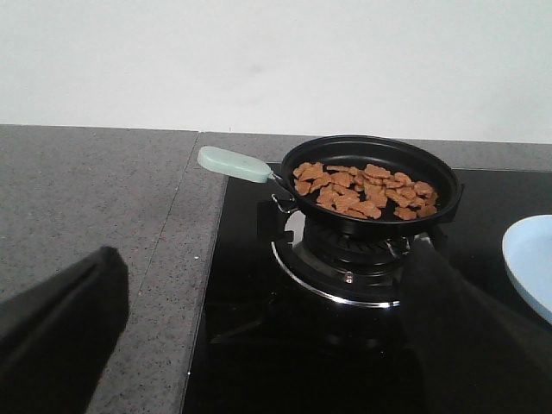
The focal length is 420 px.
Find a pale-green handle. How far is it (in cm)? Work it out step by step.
Location: (219, 159)
Opposite edges: (199, 155), (270, 174)
Size in the image = sqrt((270 - 199)^2 + (174 - 155)^2) = 73 px
Real size ≈ 6.4 cm
Depth = focal length * real size / size in the image = 420 * 6.4 / 73 = 36.8 cm
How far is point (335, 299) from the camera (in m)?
0.374
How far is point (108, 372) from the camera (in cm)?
31.7
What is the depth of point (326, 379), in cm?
31.4
